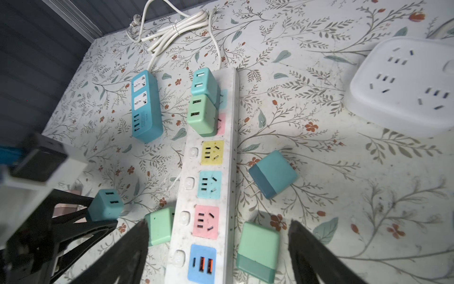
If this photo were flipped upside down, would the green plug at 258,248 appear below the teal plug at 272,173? No.
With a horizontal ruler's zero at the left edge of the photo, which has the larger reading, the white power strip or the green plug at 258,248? The green plug.
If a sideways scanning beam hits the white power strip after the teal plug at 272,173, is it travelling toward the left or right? Left.
